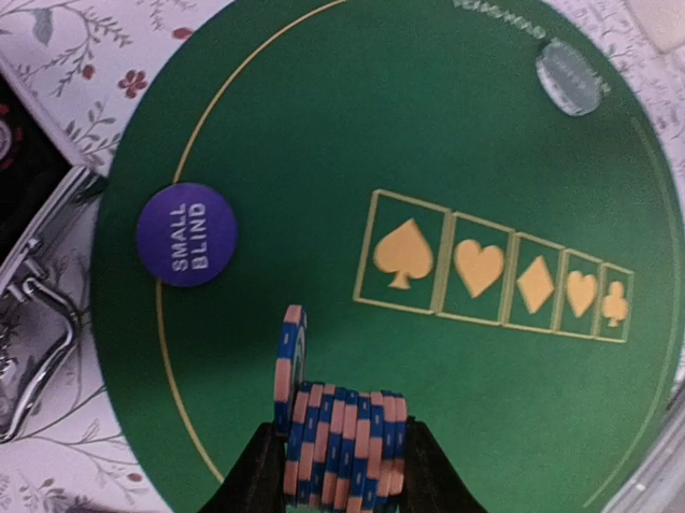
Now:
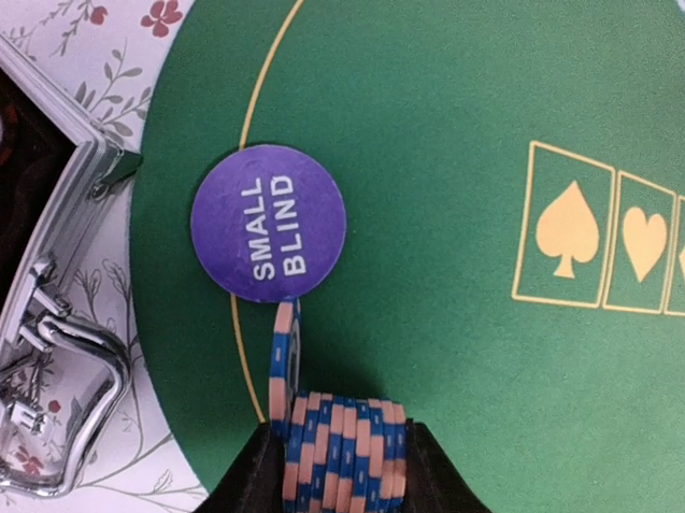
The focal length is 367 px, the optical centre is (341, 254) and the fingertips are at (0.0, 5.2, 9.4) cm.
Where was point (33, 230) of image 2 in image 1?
[34, 216]
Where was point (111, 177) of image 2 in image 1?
[88, 191]
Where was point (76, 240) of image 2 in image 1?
[58, 230]
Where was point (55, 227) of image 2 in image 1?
[48, 217]
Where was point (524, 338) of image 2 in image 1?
[366, 331]
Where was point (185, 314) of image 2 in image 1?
[125, 292]
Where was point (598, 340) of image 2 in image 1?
[435, 340]
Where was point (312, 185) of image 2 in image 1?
[217, 211]
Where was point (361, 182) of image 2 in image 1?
[251, 210]
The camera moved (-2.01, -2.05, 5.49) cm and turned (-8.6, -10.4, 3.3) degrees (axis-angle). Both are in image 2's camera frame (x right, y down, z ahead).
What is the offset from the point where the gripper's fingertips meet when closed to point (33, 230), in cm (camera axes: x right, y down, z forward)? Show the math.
Same point in image 1: (34, 216)
Lens distortion: too large to triangulate
Estimated depth ≈ 7.5 cm
Right of the camera ≈ -8.3 cm
Down from the camera ≈ -0.6 cm
From the fingertips = (right, down, depth) − fingertips = (-8.3, -0.6, 7.5) − (0.0, 5.2, 9.4) = (-8.3, -5.8, -1.9) cm
Between the fingers? no
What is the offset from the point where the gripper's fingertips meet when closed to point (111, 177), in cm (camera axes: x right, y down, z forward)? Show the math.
Same point in image 1: (88, 191)
Lens distortion: too large to triangulate
Estimated depth ≈ 9.4 cm
Right of the camera ≈ -7.0 cm
Down from the camera ≈ -2.3 cm
From the fingertips = (right, down, depth) − fingertips = (-7.0, -2.3, 9.4) − (0.0, 5.2, 9.4) = (-7.0, -7.5, 0.0) cm
Between the fingers? no
